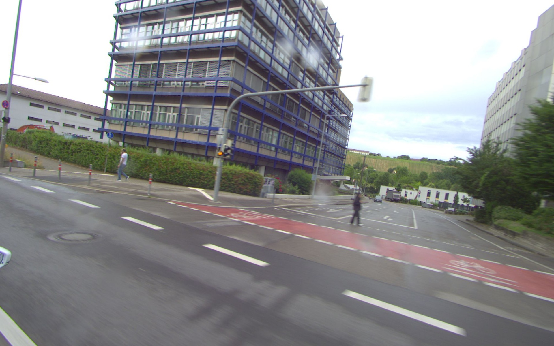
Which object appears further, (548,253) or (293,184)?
(293,184)

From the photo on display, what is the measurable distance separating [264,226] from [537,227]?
17.3m

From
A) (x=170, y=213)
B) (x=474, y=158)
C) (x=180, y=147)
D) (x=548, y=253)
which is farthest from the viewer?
(x=474, y=158)

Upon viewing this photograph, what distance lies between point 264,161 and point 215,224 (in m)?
20.9

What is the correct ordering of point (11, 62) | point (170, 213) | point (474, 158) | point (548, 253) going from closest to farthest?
point (170, 213)
point (548, 253)
point (11, 62)
point (474, 158)

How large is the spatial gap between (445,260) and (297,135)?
92.0 ft

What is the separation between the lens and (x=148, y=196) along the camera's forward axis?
39.9 feet

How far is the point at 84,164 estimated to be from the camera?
22.6 metres

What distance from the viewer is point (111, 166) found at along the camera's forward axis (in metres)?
20.9

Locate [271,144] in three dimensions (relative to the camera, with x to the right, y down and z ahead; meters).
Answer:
(-0.64, -3.51, 28.30)

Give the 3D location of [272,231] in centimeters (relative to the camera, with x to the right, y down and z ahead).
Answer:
(-17, 151, 889)

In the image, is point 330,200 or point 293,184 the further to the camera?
point 330,200

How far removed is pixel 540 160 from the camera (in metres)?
14.0

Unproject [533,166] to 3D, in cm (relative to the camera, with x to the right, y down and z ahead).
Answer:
(1333, -72, 1489)

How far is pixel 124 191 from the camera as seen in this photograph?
41.4 ft

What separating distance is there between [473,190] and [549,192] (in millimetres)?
16037

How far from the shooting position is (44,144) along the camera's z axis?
26.9 metres

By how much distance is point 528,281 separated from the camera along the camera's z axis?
7026 mm

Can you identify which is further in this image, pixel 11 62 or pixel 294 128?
pixel 294 128

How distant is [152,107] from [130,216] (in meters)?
21.0

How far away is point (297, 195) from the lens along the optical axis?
83.6 feet

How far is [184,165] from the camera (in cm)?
1876

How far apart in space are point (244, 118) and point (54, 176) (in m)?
14.5
